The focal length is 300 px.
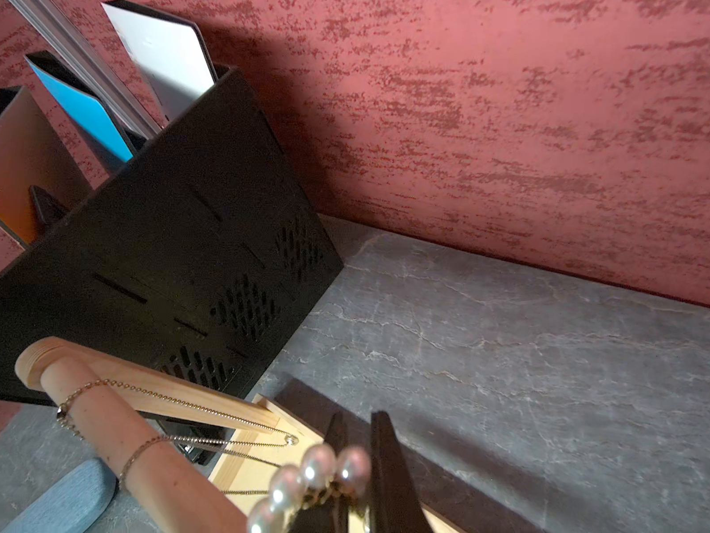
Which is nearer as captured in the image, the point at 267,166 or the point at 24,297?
the point at 24,297

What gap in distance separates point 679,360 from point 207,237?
17.74 inches

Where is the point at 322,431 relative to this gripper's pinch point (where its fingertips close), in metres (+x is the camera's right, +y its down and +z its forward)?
(-0.038, 0.125, 0.245)

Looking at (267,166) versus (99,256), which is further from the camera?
(267,166)

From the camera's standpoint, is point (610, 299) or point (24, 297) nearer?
point (24, 297)

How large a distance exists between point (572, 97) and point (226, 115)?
0.257 meters

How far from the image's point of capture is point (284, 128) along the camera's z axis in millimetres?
394

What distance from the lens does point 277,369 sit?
0.394m

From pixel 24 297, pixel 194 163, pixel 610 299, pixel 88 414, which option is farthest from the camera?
pixel 610 299

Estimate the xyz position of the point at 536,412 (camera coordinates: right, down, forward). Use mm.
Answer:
(180, 135, 296)

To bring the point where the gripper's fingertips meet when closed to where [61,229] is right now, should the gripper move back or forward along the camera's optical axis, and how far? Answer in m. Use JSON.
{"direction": "forward", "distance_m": 0.080}

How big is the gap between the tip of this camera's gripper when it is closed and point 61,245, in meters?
0.204

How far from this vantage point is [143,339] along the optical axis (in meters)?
0.246

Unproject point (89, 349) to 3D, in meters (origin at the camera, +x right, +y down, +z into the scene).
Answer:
(-0.154, 0.045, 0.177)

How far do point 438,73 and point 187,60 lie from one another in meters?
0.200

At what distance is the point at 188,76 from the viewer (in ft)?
0.813

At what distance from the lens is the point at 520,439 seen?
0.947 feet

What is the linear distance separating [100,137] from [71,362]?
0.165 metres

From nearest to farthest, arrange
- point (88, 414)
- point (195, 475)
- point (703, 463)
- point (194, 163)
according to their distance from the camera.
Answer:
point (195, 475), point (88, 414), point (194, 163), point (703, 463)

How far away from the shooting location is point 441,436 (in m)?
0.308

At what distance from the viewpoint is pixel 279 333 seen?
38.8cm

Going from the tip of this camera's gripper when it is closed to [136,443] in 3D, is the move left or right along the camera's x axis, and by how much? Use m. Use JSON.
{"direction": "left", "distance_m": 0.090}

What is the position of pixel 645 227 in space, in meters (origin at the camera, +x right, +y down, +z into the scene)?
(0.266, -0.034, 0.269)

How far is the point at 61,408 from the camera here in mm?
140

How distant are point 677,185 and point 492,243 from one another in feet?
0.582

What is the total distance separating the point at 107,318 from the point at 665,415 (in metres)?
0.470

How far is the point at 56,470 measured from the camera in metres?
0.410
